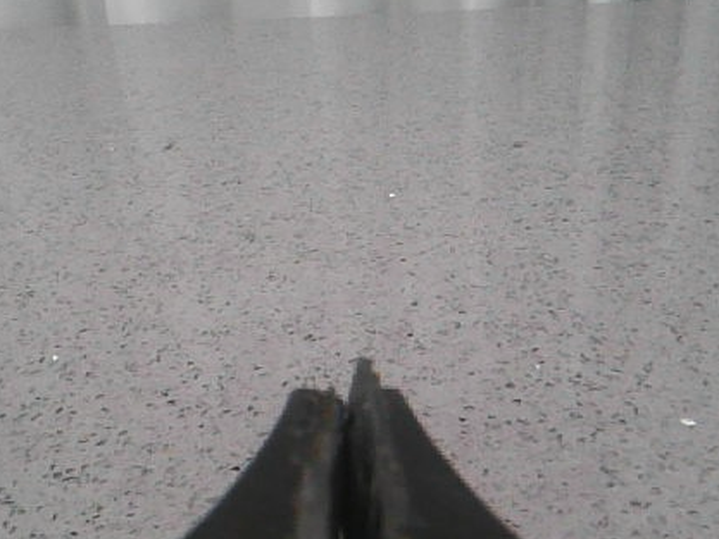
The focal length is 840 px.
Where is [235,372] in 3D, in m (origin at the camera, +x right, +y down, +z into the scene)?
(-0.038, 0.032, 0.260)

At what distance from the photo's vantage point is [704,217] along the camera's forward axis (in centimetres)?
34.2

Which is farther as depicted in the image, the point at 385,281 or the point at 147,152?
the point at 147,152

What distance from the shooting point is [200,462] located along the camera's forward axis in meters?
0.225

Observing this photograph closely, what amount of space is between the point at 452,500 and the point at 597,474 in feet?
0.457

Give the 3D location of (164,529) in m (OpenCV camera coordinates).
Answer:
(-0.047, 0.062, 0.204)

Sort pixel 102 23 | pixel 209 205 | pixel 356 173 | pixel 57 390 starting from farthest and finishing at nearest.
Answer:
1. pixel 102 23
2. pixel 356 173
3. pixel 209 205
4. pixel 57 390

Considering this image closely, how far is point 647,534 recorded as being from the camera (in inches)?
7.80

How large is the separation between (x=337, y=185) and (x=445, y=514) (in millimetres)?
311

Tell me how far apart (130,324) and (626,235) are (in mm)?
190

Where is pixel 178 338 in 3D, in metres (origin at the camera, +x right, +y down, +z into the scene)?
(-0.059, 0.023, 0.278)

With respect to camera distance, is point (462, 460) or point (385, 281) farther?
point (385, 281)

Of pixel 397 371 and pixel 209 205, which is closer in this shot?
pixel 397 371

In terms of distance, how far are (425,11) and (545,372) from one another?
21.84 inches

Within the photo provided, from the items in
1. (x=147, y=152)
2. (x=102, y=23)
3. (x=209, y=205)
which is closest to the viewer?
(x=209, y=205)

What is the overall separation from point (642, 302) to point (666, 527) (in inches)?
4.05

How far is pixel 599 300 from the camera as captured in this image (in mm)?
289

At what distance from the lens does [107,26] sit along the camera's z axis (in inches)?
28.25

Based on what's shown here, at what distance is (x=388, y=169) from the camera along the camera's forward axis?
403mm

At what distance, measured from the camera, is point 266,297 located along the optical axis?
0.300m

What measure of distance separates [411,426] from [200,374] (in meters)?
0.163

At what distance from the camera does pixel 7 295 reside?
12.15 inches

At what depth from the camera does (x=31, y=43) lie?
0.675m
